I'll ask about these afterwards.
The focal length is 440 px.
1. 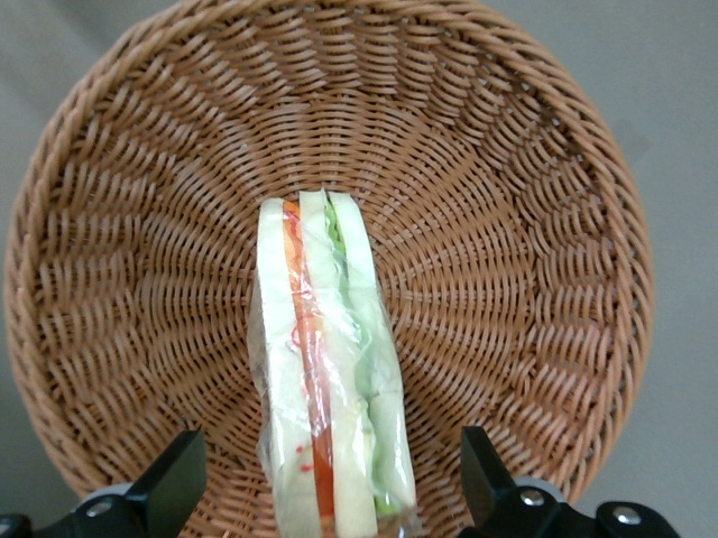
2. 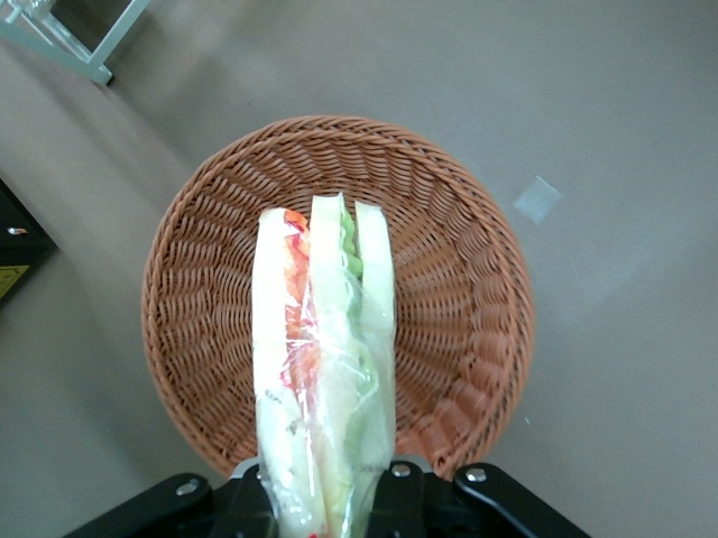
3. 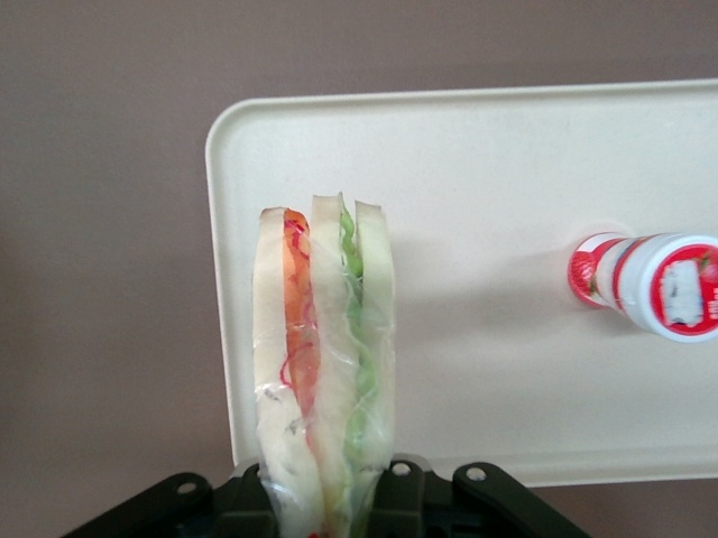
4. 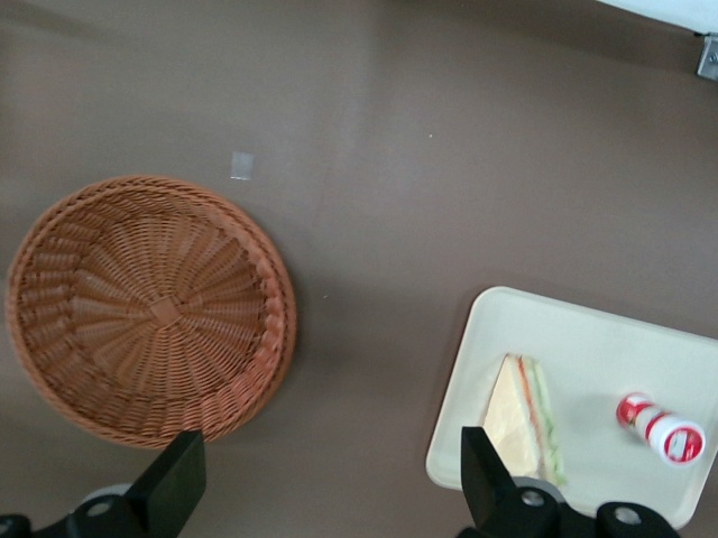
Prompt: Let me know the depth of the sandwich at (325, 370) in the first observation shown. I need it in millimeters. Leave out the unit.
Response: 156

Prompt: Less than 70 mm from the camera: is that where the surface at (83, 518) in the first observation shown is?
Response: nope

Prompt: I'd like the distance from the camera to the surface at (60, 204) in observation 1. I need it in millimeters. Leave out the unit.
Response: 200

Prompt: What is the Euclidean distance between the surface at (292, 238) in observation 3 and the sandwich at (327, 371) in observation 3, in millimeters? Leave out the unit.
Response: 47

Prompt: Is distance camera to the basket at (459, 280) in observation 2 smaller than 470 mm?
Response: yep

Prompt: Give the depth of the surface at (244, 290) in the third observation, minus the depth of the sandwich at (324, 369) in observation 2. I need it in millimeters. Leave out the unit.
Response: 163

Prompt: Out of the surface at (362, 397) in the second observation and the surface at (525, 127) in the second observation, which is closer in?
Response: surface at (362, 397) in the second observation

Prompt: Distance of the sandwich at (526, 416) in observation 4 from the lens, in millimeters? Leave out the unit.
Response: 488

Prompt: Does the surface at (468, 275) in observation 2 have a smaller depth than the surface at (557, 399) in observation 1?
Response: nope

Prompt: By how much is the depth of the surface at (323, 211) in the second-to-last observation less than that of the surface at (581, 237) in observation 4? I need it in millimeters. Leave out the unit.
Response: 371

